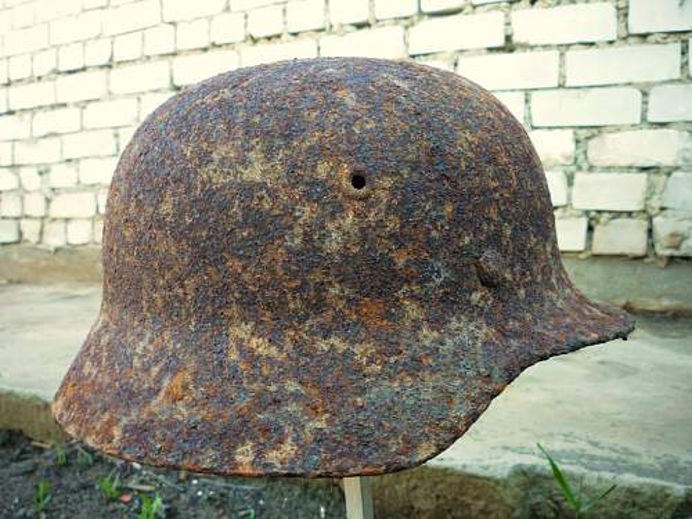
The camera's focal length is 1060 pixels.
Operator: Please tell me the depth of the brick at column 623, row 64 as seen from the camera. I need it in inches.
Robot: 88.0
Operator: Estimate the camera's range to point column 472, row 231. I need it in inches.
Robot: 38.4
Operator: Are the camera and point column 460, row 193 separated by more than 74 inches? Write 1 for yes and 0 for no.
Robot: 0
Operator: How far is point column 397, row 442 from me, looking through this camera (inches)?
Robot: 36.1
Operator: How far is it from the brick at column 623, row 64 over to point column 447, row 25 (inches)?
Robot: 16.8
